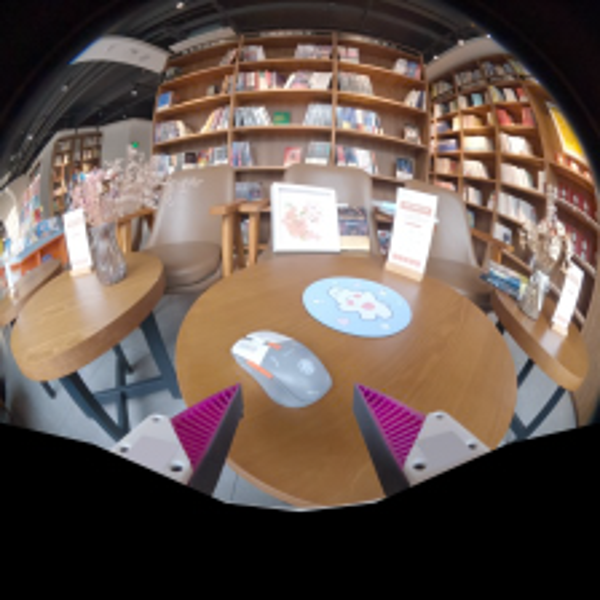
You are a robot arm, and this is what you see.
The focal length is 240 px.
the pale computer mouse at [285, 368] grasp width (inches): 2.5
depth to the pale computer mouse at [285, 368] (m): 0.236
